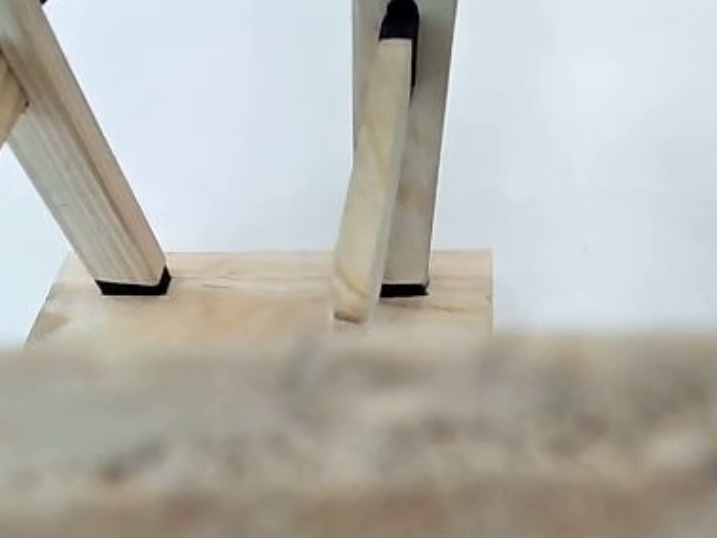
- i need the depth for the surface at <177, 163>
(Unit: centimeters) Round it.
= 41
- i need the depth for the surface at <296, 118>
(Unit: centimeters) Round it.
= 42
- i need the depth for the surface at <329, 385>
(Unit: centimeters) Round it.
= 7
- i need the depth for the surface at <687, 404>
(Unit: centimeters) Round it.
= 7
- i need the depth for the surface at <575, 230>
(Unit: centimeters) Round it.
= 33
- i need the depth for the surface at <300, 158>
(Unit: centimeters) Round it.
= 40
